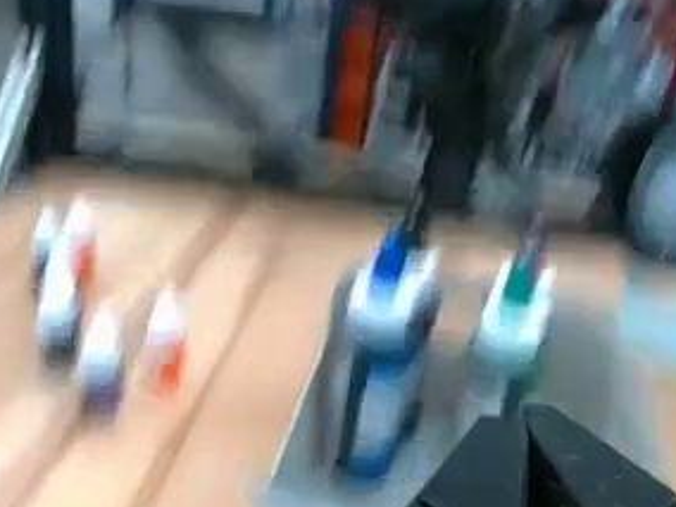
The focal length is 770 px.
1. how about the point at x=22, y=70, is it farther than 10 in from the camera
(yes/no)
Yes
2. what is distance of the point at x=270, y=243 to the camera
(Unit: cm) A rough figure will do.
63 cm or so.
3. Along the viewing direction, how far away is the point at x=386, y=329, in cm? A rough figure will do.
The point at x=386, y=329 sits about 31 cm away.
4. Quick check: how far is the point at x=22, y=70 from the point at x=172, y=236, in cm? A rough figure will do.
They're about 20 cm apart.
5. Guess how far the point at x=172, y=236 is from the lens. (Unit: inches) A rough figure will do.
About 25 in.
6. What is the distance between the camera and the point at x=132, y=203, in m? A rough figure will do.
It's about 0.68 m away.
